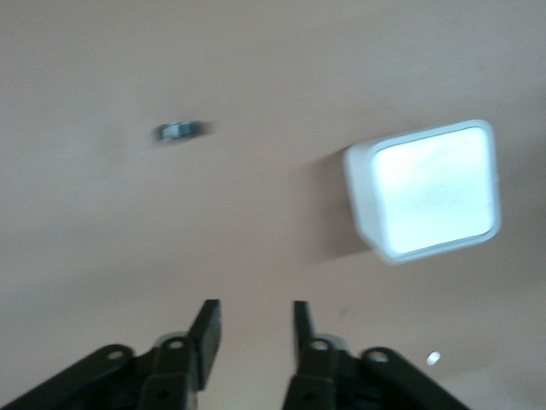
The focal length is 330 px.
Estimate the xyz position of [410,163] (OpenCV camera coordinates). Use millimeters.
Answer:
(155, -52, 378)

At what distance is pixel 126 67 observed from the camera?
45.3cm

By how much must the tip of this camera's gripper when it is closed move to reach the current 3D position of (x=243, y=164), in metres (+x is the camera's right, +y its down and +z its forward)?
(-0.037, -0.127, 0.324)

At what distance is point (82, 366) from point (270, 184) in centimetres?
40.6

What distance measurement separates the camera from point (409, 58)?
47.4cm

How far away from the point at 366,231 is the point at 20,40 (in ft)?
1.758

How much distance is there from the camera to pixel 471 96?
49.0 centimetres

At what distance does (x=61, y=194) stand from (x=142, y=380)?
18.46 inches

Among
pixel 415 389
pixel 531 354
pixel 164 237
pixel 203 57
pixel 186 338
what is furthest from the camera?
pixel 531 354

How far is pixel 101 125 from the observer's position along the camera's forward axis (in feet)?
1.527

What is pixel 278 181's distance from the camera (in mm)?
496

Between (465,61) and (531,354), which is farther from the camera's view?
(531,354)

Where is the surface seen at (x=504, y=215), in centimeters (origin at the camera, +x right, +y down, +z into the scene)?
(37.0, 1.1, 53.0)

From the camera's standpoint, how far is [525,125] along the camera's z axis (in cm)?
50.4

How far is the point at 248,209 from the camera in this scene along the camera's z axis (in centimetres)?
50.2

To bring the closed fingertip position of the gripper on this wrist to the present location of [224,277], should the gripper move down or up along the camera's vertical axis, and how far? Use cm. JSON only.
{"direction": "down", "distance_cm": 4.5}

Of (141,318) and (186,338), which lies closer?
(186,338)

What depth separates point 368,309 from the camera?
547 millimetres

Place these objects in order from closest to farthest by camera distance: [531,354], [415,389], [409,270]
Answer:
1. [415,389]
2. [409,270]
3. [531,354]

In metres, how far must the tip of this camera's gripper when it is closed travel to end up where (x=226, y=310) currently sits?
0.388

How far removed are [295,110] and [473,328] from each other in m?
0.476

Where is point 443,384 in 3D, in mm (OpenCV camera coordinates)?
(300, 315, 586)

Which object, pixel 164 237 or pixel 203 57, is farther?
pixel 164 237

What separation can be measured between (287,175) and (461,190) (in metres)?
0.229

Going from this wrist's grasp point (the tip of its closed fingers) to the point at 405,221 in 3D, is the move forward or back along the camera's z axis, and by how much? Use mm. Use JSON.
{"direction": "forward", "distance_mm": 227}

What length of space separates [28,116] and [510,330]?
2.745 feet

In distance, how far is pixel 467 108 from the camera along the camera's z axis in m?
0.493
